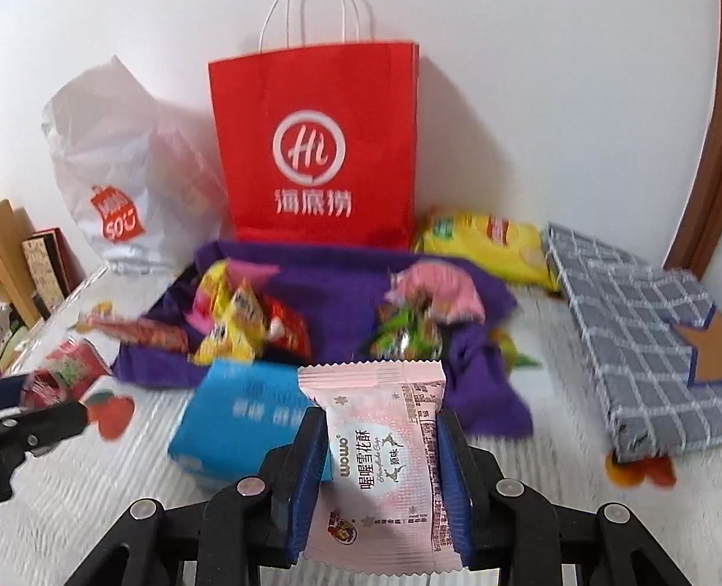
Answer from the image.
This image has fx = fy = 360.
Prompt: If you stretched a string from the spot at pixel (557, 127) straight to the pink snack packet @ (385, 456), how long would it be?
Response: Around 18.7 inches.

Prompt: Between the pink snack packet @ (385, 456) and the spot at pixel (234, 427), which is nearer the lens?
Response: The pink snack packet @ (385, 456).

Prompt: Tell me the distance between the spot at pixel (661, 138) and the spot at pixel (508, 239).
Response: Around 11.8 inches.

